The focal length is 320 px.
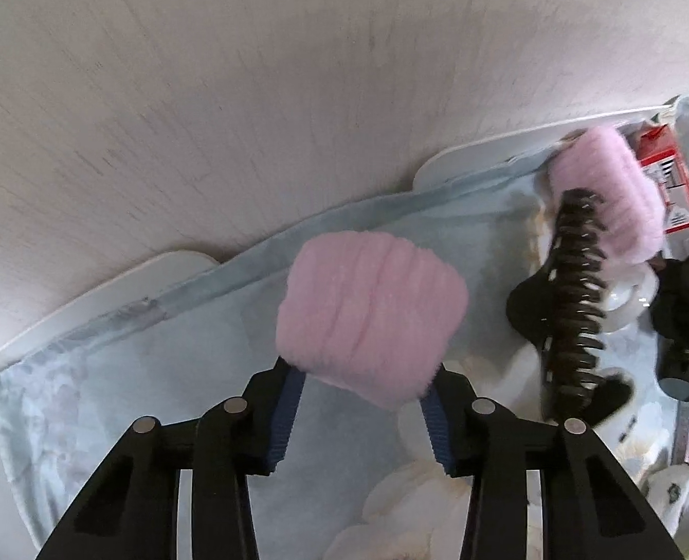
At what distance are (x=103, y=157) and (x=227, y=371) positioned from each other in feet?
0.341

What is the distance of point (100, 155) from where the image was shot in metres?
0.077

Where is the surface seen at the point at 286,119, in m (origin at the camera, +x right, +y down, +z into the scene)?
(-0.021, -0.057, 0.102)

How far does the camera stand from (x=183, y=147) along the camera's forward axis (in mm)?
94

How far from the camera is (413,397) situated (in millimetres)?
92

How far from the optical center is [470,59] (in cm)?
9.9

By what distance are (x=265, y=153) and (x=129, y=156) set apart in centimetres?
5.2

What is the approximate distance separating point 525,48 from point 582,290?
0.110m

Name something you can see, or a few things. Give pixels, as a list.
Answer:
- pink fluffy band [370, 311]

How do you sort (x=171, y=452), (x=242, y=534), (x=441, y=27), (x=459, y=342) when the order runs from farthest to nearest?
(x=459, y=342), (x=441, y=27), (x=171, y=452), (x=242, y=534)

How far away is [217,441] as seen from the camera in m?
0.064

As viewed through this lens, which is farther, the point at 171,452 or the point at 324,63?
the point at 324,63

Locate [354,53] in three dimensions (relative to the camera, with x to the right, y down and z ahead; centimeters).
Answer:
(0.3, -7.7, 8.7)

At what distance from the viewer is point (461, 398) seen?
0.267ft

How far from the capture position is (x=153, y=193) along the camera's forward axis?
0.336 feet

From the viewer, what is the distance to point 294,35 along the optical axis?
75mm

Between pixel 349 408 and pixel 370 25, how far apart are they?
14.8cm

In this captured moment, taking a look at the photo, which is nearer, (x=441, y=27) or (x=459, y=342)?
(x=441, y=27)
